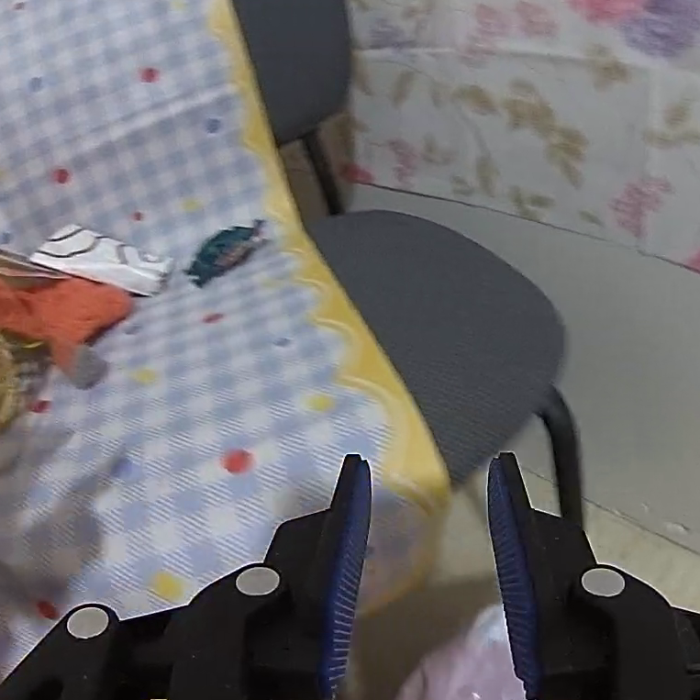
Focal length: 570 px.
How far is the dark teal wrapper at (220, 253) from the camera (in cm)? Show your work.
Physical size ≈ 8.1 cm
Opposite edges: (188, 275), (262, 226)
Size in pixels = √((262 - 188)² + (275 - 226)²) = 89 px
Distance = focal length · physical size / size in pixels = 570 · 8.1 / 89 = 51.9 cm
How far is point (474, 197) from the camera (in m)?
0.643
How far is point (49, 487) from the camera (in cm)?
26.2
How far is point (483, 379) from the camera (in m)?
0.317
